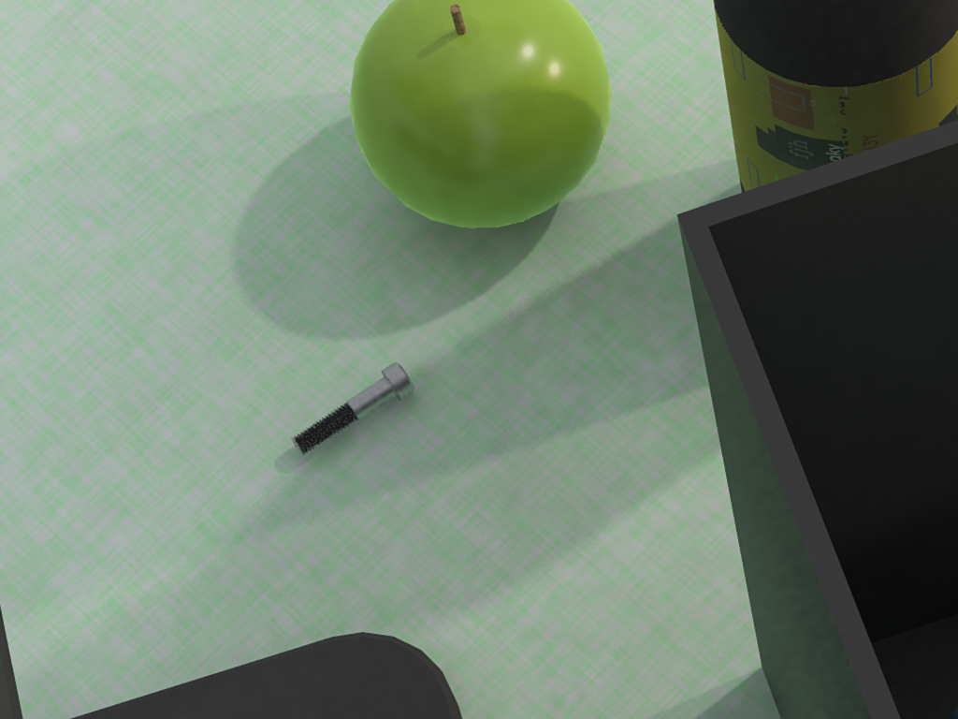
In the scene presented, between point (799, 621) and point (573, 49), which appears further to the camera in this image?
point (573, 49)

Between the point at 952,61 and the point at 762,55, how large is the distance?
4.5 centimetres

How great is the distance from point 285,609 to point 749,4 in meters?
0.20

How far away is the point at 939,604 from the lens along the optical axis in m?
0.69

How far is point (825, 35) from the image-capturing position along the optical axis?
2.055ft

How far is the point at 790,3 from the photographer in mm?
623

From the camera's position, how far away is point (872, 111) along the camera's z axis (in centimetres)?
65.4

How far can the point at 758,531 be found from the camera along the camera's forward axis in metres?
0.57

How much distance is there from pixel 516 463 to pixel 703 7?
0.14 metres

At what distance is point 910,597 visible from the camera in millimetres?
685

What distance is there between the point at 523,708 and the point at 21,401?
6.49 inches

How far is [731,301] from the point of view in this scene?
0.50m

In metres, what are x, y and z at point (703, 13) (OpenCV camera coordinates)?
(0.062, -0.095, 0.797)

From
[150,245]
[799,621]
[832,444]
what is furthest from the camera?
[150,245]

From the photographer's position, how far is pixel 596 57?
29.26 inches

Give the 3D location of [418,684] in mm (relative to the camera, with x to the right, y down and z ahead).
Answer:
(-15, 80, 708)

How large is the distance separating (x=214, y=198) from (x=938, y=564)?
235 mm

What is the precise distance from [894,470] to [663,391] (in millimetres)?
132

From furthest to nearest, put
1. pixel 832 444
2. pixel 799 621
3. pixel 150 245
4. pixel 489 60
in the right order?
pixel 150 245 → pixel 489 60 → pixel 832 444 → pixel 799 621

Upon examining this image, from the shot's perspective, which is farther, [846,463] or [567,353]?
[567,353]

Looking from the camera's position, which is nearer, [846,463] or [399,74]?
[846,463]

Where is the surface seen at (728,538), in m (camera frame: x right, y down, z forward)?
(0.062, 0.045, 0.724)

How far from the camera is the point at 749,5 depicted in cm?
63.0
